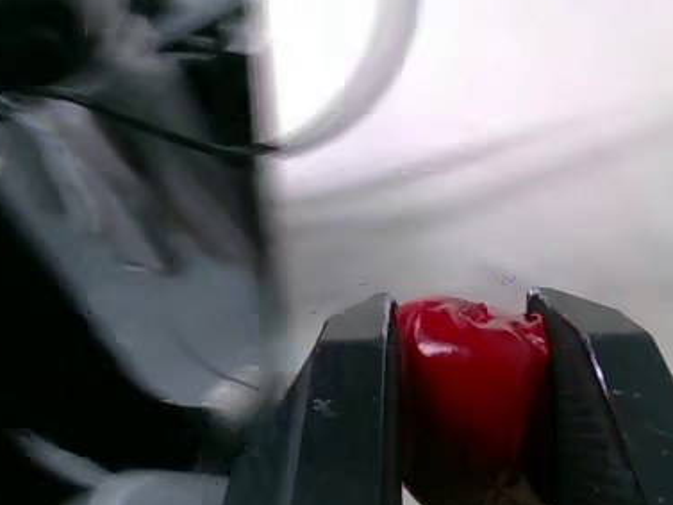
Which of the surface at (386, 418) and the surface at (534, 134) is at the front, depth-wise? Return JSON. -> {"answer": "surface at (386, 418)"}
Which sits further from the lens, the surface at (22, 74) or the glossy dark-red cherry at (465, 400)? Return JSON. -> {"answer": "surface at (22, 74)"}
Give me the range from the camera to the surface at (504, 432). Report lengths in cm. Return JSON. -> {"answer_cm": 7.8}
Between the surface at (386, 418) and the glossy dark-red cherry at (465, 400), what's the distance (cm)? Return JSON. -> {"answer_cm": 1.5}
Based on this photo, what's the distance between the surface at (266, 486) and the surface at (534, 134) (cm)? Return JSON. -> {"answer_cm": 27.1}
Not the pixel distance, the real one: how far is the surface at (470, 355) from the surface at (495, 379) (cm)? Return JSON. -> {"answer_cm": 0.4}
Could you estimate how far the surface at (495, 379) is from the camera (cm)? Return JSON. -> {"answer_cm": 7.8}
